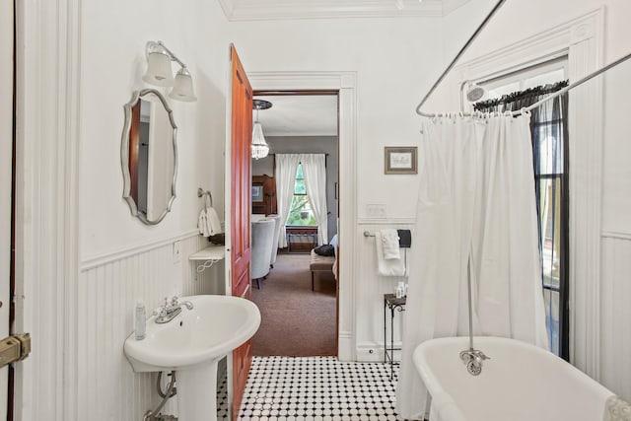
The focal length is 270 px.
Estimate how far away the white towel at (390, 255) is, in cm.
218.8
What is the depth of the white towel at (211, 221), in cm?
182.8
